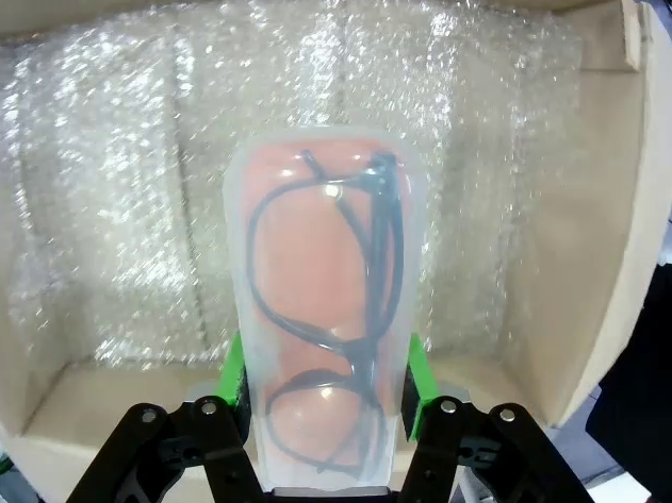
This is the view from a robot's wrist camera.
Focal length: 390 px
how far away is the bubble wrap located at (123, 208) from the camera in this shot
0.222 m
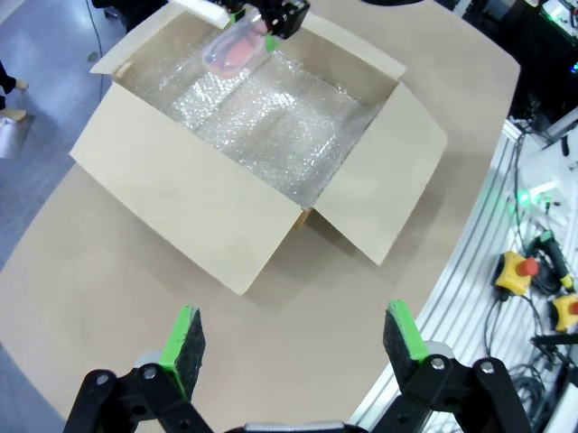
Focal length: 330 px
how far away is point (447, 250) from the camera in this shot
0.497 m
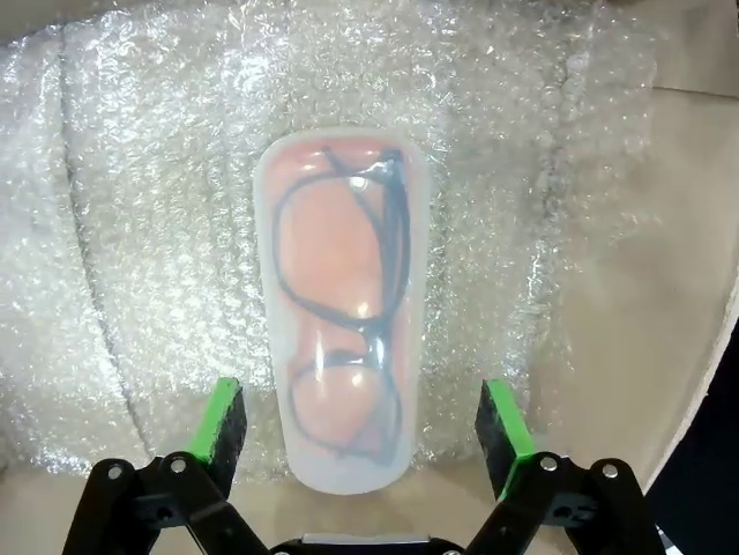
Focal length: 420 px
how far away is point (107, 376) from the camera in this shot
0.179 m
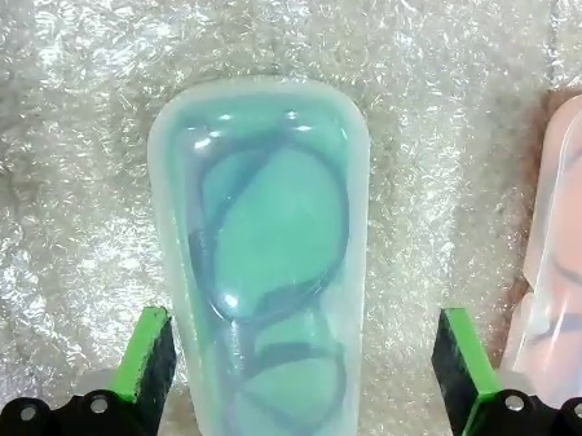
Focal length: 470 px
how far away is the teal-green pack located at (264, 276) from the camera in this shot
0.146 m
